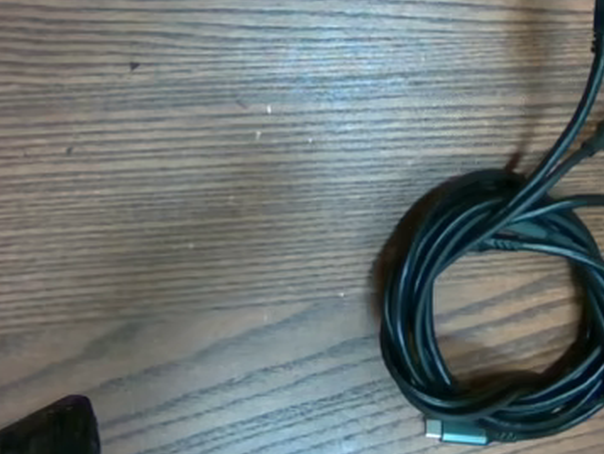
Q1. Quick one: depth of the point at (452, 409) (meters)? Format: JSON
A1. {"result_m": 0.209}

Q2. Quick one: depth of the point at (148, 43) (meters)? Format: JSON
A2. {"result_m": 0.214}

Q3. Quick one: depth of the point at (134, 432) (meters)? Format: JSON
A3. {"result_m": 0.234}

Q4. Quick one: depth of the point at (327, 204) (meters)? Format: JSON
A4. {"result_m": 0.225}

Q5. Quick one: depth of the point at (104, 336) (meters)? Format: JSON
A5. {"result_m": 0.228}

